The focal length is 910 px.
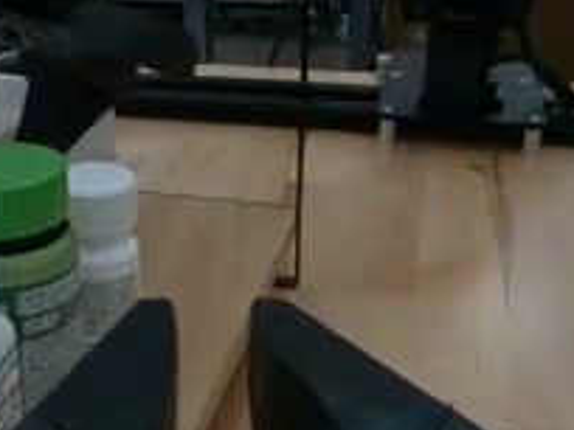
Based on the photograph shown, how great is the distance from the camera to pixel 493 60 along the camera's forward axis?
74.4 centimetres

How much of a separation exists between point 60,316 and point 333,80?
0.595m

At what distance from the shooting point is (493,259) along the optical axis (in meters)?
0.560

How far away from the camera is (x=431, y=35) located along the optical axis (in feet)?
2.413

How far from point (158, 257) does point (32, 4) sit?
0.439 feet

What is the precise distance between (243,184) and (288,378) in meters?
0.569

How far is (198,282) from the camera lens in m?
0.417

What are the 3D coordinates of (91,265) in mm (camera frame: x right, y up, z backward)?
(-68, -17, -307)

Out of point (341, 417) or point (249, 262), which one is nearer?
point (341, 417)

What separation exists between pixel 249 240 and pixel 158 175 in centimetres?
21.8

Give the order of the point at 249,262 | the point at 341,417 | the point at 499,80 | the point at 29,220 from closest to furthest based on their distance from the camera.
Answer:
1. the point at 341,417
2. the point at 29,220
3. the point at 249,262
4. the point at 499,80

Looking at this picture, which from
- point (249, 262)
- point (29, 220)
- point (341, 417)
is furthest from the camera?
point (249, 262)

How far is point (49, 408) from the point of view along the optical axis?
7.4 cm

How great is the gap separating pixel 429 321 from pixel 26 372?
0.836 feet

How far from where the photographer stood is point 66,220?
293mm

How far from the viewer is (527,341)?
18.68 inches

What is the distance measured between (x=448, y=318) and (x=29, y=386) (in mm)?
260

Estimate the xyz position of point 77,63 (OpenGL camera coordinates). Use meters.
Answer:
(-0.089, 0.064, -0.375)

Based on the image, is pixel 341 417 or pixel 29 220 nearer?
pixel 341 417

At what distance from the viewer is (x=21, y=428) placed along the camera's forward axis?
0.070m

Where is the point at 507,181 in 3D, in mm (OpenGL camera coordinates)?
(151, 24, -672)

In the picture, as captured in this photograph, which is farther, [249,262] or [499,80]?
[499,80]

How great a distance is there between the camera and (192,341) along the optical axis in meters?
0.369
